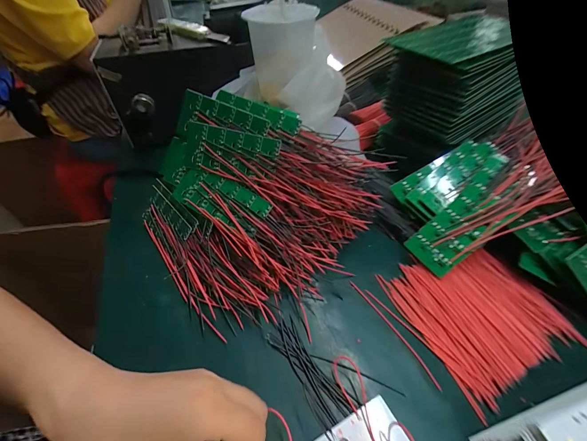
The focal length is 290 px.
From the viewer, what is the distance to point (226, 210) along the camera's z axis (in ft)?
0.982

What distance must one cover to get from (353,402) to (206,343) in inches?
5.24

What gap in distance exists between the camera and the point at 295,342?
25.7 centimetres

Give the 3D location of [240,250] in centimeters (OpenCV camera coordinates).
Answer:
(-5.4, 3.1, 29.4)

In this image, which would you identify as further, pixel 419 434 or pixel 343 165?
pixel 343 165

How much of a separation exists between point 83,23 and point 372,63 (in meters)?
0.605

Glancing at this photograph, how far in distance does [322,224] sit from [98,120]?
0.737m

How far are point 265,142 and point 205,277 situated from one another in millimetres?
151

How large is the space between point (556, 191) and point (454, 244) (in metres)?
0.103

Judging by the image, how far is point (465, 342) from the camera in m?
0.250

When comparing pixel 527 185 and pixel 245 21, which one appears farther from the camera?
pixel 245 21

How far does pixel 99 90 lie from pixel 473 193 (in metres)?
0.808

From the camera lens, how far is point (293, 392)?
0.238 m

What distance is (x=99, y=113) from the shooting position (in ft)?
2.395

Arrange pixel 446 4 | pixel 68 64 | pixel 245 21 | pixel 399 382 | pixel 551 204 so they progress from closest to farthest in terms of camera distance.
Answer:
pixel 399 382
pixel 551 204
pixel 245 21
pixel 68 64
pixel 446 4

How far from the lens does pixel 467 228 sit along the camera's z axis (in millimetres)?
290

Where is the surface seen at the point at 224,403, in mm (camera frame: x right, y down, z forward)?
(-43, 115, 182)

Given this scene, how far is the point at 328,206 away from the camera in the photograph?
30.7 centimetres

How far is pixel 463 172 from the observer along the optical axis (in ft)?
1.053

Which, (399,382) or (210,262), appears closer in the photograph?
(399,382)

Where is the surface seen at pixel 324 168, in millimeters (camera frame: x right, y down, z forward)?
(33, -54, 301)

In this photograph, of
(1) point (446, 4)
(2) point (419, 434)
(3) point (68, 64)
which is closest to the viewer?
(2) point (419, 434)

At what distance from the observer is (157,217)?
0.343 meters
